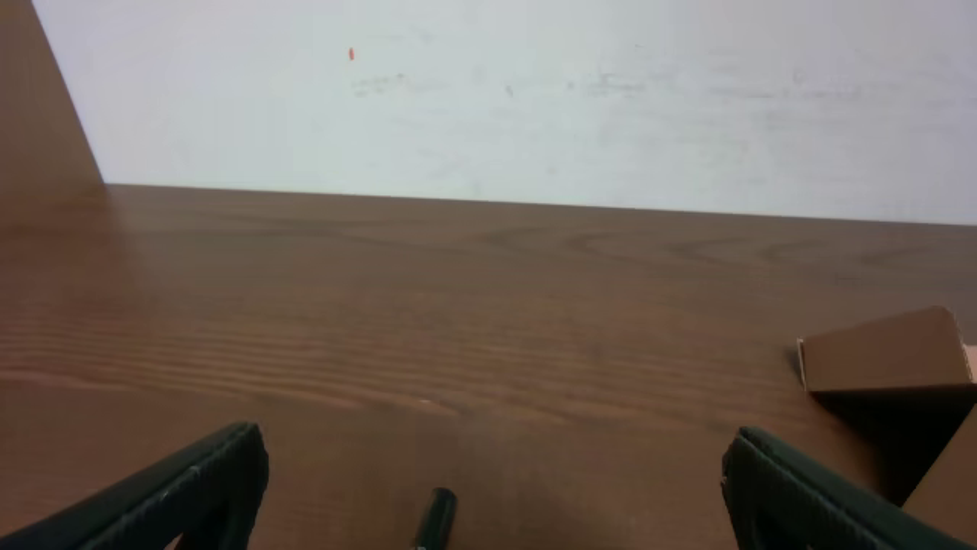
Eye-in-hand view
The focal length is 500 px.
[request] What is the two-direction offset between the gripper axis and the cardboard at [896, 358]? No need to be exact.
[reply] Aligning the claw with the cardboard at [896, 358] in the tool frame takes 21 cm right and 8 cm down.
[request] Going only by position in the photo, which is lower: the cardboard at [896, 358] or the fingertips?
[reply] The fingertips are lower in the photo.
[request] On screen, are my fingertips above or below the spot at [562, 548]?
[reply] In the camera image, the fingertips are above the spot at [562, 548].
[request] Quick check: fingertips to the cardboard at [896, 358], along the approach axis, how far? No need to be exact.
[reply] Along the gripper's pointing direction, the cardboard at [896, 358] lies ahead of the fingertips by 14 cm.
